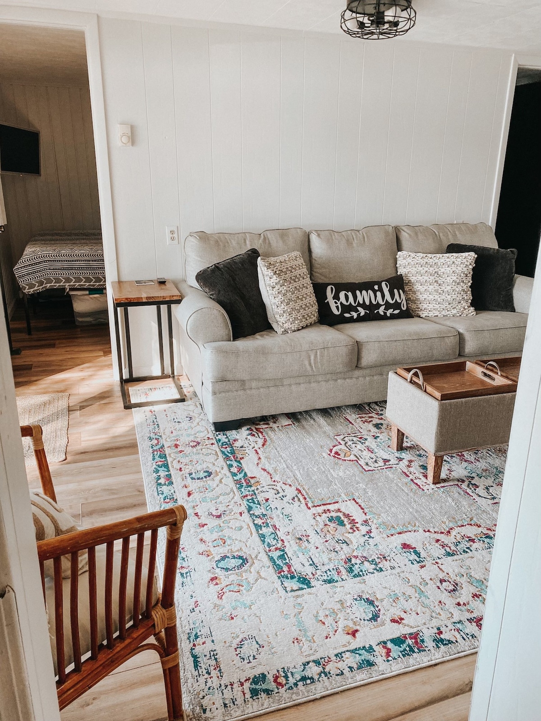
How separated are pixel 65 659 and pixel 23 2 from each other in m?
3.41

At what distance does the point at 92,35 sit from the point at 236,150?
1.09 meters

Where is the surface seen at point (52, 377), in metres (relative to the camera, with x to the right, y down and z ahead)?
(-1.58, 0.12, 3.97)

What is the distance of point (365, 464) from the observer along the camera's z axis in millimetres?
2738

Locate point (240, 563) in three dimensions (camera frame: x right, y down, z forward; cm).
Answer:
(-11, 76, 206)

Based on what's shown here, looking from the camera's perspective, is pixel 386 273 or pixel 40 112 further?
pixel 40 112

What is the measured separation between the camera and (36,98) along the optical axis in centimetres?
657

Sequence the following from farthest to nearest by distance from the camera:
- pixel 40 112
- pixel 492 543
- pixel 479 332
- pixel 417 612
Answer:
pixel 40 112 > pixel 479 332 > pixel 492 543 > pixel 417 612

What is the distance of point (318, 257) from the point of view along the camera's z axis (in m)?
3.78

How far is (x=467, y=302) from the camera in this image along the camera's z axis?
12.4 ft

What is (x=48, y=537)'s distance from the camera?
3.90 ft

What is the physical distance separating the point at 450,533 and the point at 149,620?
4.49ft

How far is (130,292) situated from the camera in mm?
3422

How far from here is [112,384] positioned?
3854 mm

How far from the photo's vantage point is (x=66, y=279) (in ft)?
16.5

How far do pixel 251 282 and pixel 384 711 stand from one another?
236 centimetres

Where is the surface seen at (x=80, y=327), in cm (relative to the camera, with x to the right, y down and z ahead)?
(-185, -32, 534)

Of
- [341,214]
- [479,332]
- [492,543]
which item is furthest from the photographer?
[341,214]

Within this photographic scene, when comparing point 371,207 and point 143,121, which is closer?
point 143,121

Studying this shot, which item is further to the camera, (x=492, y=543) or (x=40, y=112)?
(x=40, y=112)

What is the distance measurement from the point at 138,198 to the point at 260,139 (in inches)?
36.9

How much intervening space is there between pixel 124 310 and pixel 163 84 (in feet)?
4.82

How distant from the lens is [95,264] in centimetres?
510
